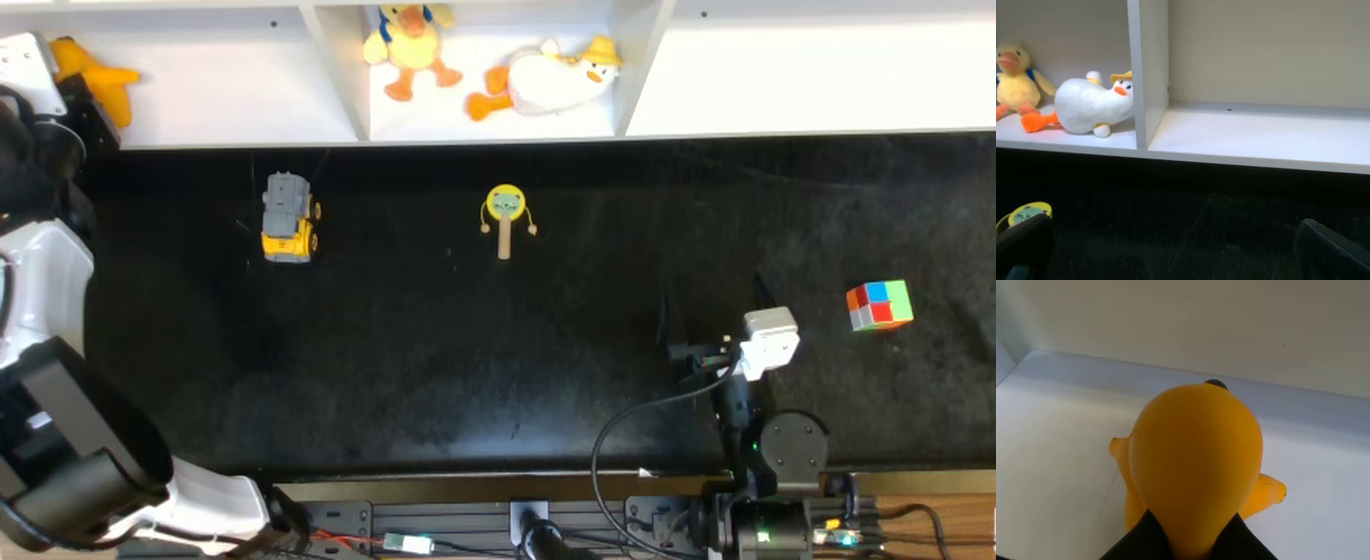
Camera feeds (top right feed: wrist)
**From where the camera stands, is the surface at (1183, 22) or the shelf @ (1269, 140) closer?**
That would be the shelf @ (1269, 140).

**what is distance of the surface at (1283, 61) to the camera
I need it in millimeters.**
It's 445 mm away.

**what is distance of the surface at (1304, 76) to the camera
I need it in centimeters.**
45.4 cm from the camera.

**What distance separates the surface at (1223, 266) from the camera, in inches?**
Estimated at 10.8 in.

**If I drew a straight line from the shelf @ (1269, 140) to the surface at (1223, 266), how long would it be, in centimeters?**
17.5 cm

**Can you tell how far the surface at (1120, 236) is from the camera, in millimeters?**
I'd say 308 mm.

